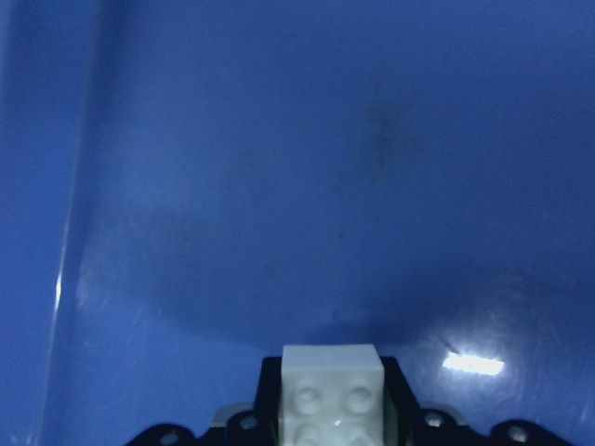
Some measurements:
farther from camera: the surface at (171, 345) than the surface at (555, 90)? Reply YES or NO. YES
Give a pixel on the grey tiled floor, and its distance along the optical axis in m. I don't see a grey tiled floor.
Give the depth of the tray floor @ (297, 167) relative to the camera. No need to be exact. 0.16 meters
